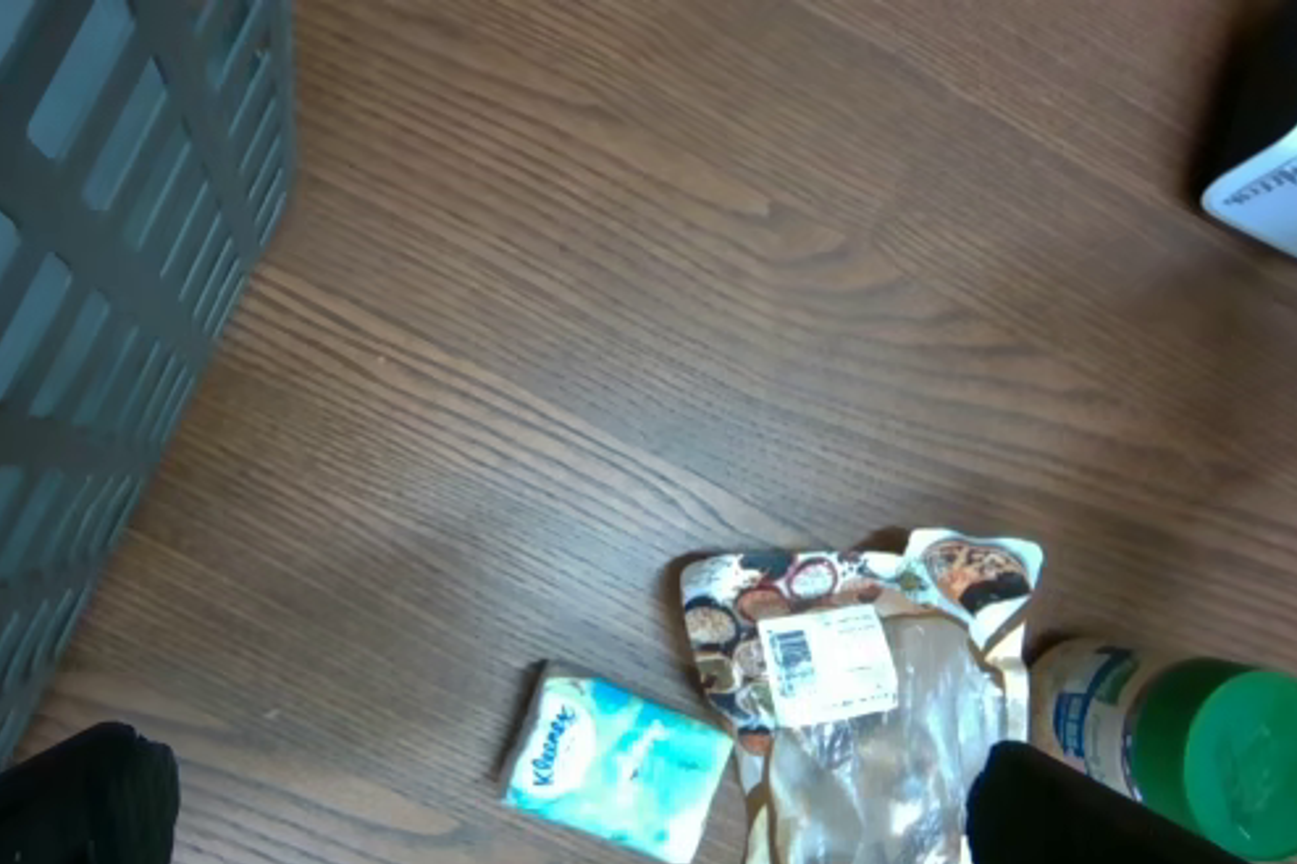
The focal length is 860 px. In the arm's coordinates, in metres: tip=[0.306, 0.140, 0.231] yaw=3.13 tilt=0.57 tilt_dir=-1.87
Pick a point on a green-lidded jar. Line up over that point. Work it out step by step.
Green-lidded jar: pixel (1203, 734)
Going straight down, the gripper lands at: (448, 611)
Gap right in the picture ≈ 0.251 m
Gap up in the picture ≈ -0.036 m
Picture right, in the arm's axes = (cos(yaw), sin(yaw)) = (cos(3.13), sin(3.13)) = (-1.000, 0.012)
Picture up, in the arm's axes = (-sin(yaw), cos(yaw)) = (-0.012, -1.000)
Move = gap right × picture right + gap up × picture up = 0.251 × (-1.000, 0.012) + (-0.036) × (-0.012, -1.000) = (-0.251, 0.039) m
New position = tip + move = (0.306, 0.140) + (-0.251, 0.039) = (0.055, 0.179) m
Length of the move = √((-0.251)² + 0.039²) = 0.254 m
Lined up before the move (within 0.02 m)? 0.254 ≥ 0.02, so no
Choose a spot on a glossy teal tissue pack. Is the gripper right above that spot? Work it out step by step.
Glossy teal tissue pack: pixel (615, 762)
Going straight down, the gripper lands at: (448, 611)
Gap right in the picture ≈ 0.060 m
Gap up in the picture ≈ -0.052 m
Picture right, in the arm's axes = (cos(yaw), sin(yaw)) = (cos(3.13), sin(3.13)) = (-1.000, 0.012)
Picture up, in the arm's axes = (-sin(yaw), cos(yaw)) = (-0.012, -1.000)
Move = gap right × picture right + gap up × picture up = 0.060 × (-1.000, 0.012) + (-0.052) × (-0.012, -1.000) = (-0.059, 0.053) m
New position = tip + move = (0.306, 0.140) + (-0.059, 0.053) = (0.247, 0.193) m
Length of the move = √((-0.059)² + 0.053²) = 0.079 m
Lined up (within 0.02 m)? 0.079 ≥ 0.02, so no
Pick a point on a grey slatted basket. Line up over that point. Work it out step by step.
Grey slatted basket: pixel (9, 174)
Going straight down, the gripper lands at: (448, 611)
Gap right in the picture ≈ -0.078 m
Gap up in the picture ≈ 0.081 m
Picture right, in the arm's axes = (cos(yaw), sin(yaw)) = (cos(3.13), sin(3.13)) = (-1.000, 0.012)
Picture up, in the arm's axes = (-sin(yaw), cos(yaw)) = (-0.012, -1.000)
Move = gap right × picture right + gap up × picture up = -0.078 × (-1.000, 0.012) + 0.081 × (-0.012, -1.000) = (0.077, -0.082) m
New position = tip + move = (0.306, 0.140) + (0.077, -0.082) = (0.383, 0.058) m
Length of the move = √(0.077² + (-0.082)²) = 0.112 m
Lined up before the move (within 0.02 m)? 0.112 ≥ 0.02, so no
